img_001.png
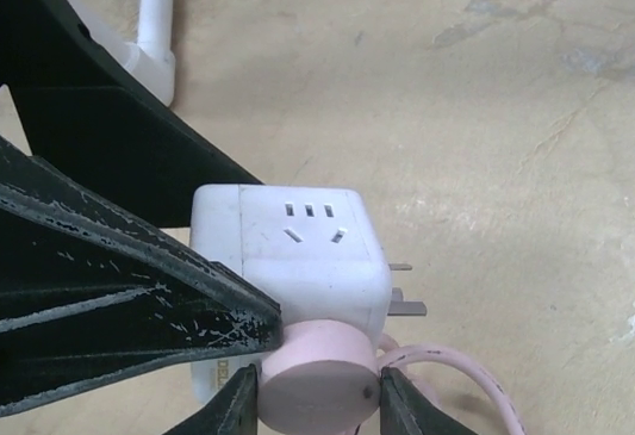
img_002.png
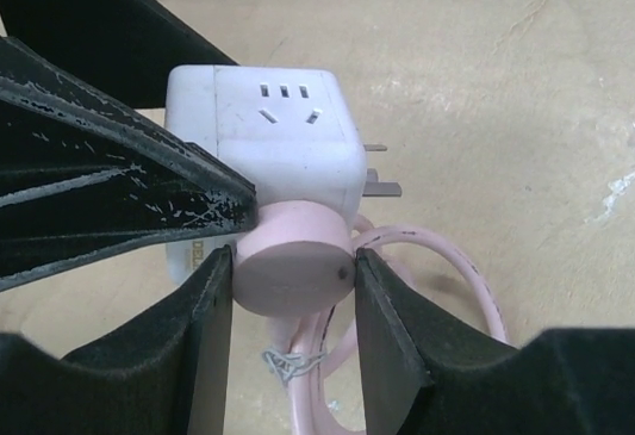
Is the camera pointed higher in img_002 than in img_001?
no
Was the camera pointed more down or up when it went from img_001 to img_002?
down
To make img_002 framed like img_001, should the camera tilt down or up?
up
